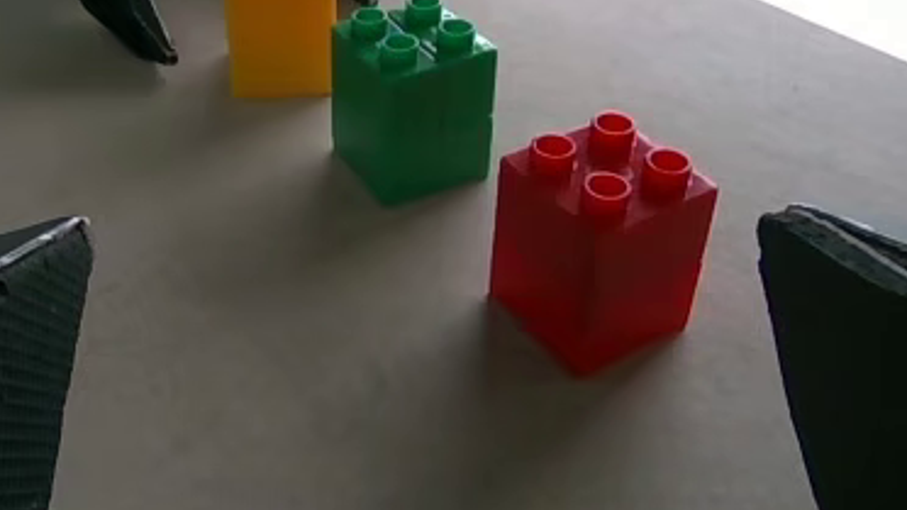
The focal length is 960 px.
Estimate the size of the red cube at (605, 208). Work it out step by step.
Actual size ≈ 5.3 cm
Edge pixels: (592, 370), (613, 113)
Size in the image = √((613 − 592)² + (370 − 113)²) = 258 px
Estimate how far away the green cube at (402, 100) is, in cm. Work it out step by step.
Actual size ≈ 4.1 cm
Edge pixels: (332, 100), (493, 100)
Size in the image = 493 − 332 = 161 px
Depth = focal length × actual size ÷ size in the image = 960 × 4.1 ÷ 161 = 24.4 cm
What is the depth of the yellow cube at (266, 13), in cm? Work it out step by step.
Actual size ≈ 3.1 cm
Edge pixels: (224, 15), (334, 10)
Size in the image = √((334 − 224)² + (15 − 10)²) = 110 px
Depth = focal length × actual size ÷ size in the image = 960 × 3.1 ÷ 110 = 27.1 cm
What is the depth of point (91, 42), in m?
0.30
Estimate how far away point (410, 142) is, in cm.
23.3
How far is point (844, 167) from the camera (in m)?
0.24
